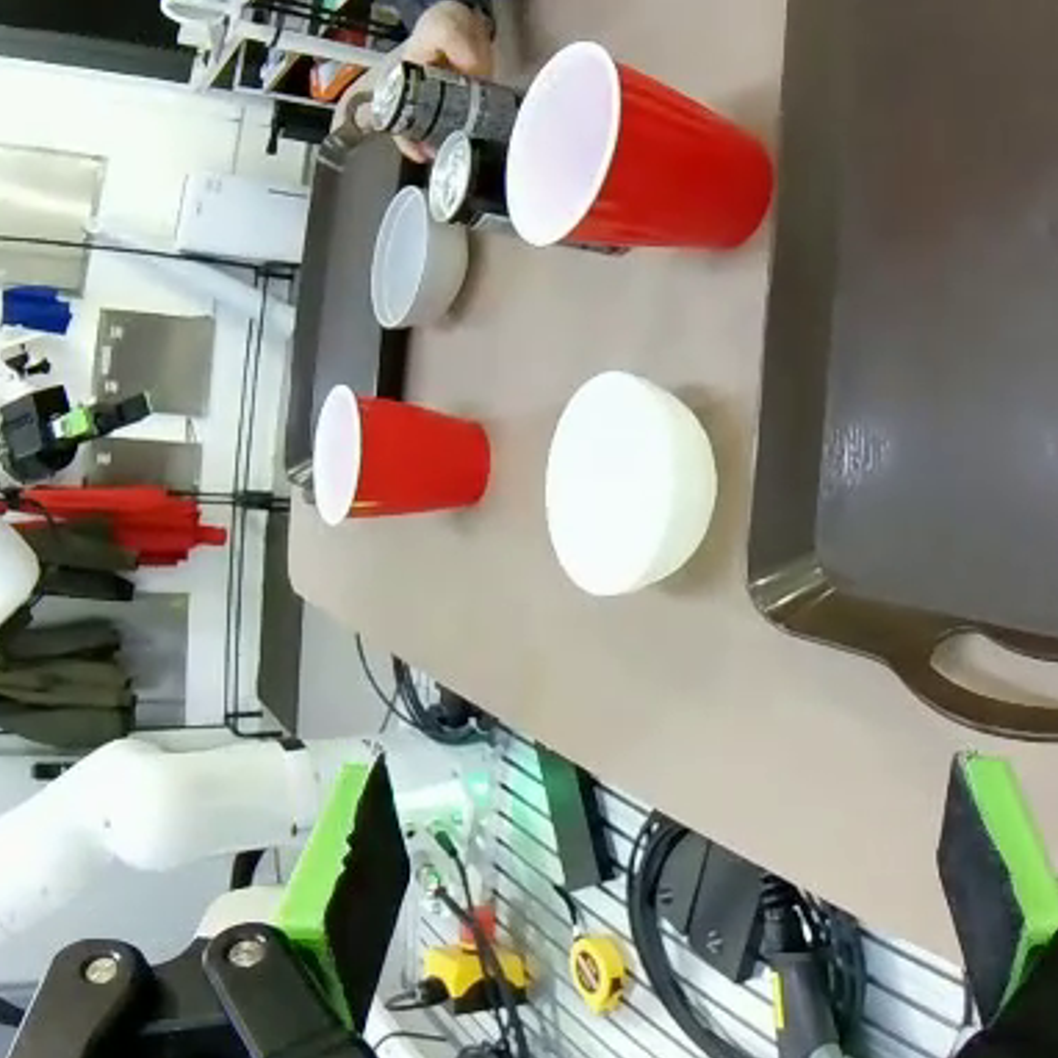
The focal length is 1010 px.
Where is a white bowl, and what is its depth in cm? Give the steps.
Position in the image: (630, 461)
Edges: (631, 375), (631, 591)
Size in pixels = 591 - 375 = 216 px
Actual size: about 10.5 cm
Distance = focal length * actual size / size in pixels = 1010 * 10.5 / 216 = 49.1 cm
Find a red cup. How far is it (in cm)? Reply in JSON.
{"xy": [624, 162], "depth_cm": 41.6}
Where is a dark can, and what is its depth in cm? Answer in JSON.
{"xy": [414, 98], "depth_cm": 59.5}
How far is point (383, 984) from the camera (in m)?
1.207
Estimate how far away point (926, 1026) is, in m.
0.547
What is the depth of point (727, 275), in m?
0.507
